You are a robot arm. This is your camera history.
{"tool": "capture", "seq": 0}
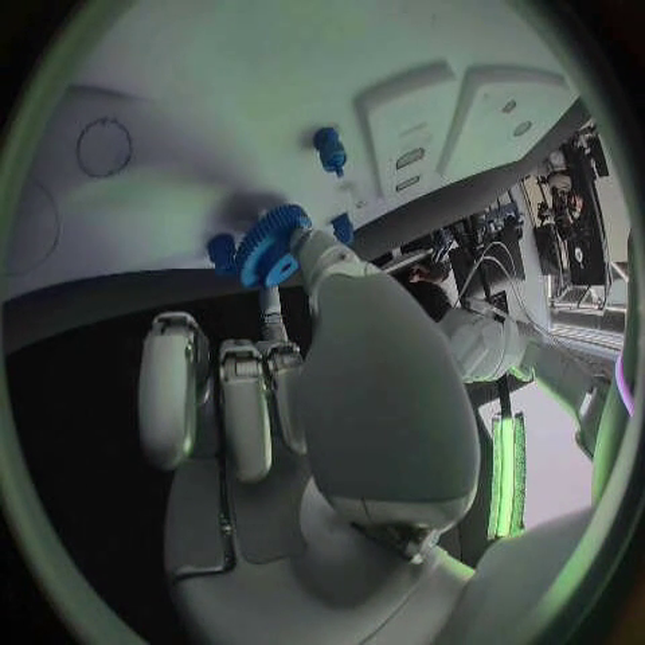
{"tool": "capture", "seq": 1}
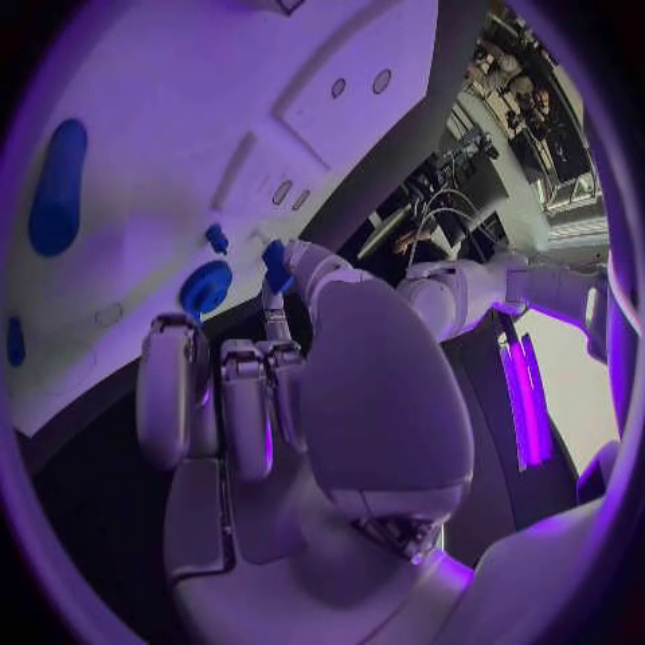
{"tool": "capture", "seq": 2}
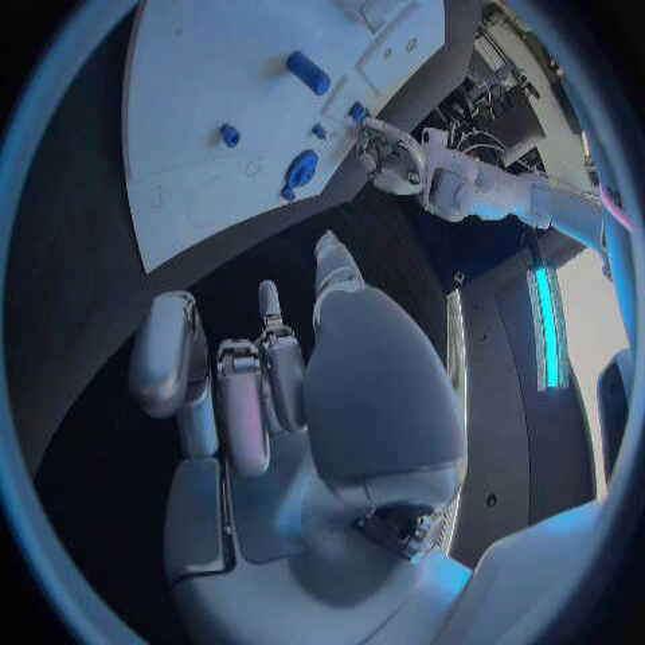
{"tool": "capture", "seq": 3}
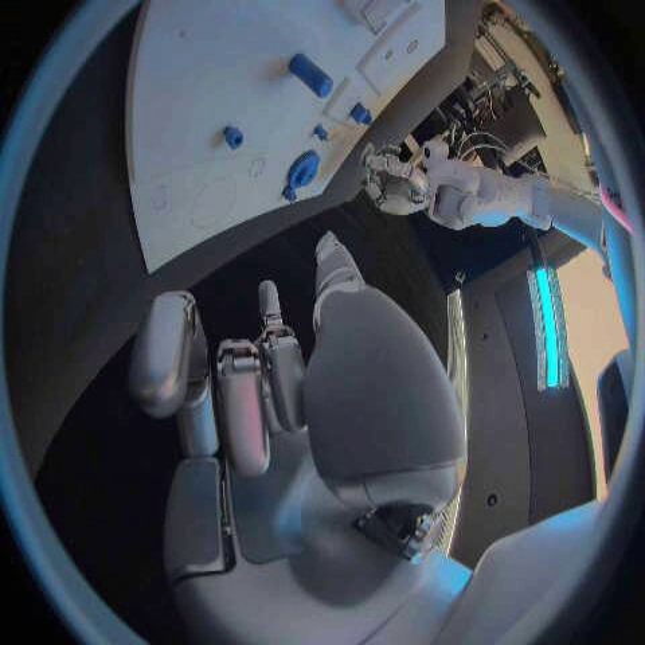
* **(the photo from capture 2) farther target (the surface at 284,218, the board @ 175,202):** the surface at 284,218
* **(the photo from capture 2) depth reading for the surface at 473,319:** 1854 mm
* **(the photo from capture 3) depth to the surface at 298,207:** 387 mm
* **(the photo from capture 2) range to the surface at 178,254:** 191 mm
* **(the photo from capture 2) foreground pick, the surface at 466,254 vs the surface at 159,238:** the surface at 159,238
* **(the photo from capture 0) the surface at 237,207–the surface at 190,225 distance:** 32 mm
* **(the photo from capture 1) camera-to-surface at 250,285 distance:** 285 mm
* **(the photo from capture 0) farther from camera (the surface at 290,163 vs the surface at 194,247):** the surface at 194,247
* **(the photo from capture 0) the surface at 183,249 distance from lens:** 110 mm
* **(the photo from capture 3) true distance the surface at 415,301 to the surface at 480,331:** 991 mm
